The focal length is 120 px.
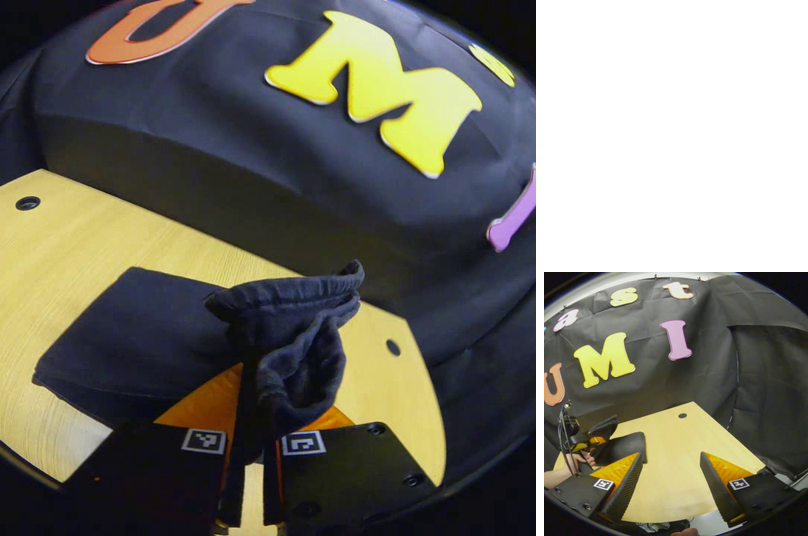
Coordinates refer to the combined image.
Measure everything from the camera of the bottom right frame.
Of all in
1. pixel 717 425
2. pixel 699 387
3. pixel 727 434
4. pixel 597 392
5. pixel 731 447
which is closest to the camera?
pixel 731 447

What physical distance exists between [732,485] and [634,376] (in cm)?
77.3

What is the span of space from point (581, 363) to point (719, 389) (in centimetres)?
104.4

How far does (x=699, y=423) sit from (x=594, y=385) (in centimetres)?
74.5

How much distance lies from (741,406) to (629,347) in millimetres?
983

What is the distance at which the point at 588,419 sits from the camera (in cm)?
71.4

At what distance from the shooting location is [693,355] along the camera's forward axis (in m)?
0.735

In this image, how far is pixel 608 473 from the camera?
8.2 cm

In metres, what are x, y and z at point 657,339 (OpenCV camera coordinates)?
(-0.112, -0.472, 0.650)

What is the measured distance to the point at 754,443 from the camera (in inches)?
33.33

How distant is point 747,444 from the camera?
91.2cm

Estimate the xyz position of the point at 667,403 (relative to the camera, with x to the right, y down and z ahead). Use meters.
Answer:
(-0.059, -0.004, 0.849)

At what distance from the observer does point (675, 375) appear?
0.771 metres

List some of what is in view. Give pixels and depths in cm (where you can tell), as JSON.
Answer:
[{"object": "folded jeans", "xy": [625, 446], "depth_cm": 51.5}, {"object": "cable", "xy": [561, 434]}]

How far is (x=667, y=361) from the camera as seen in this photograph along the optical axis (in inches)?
28.41

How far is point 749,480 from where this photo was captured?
61 mm

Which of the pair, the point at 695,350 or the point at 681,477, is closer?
the point at 681,477

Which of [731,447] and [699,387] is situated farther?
[699,387]
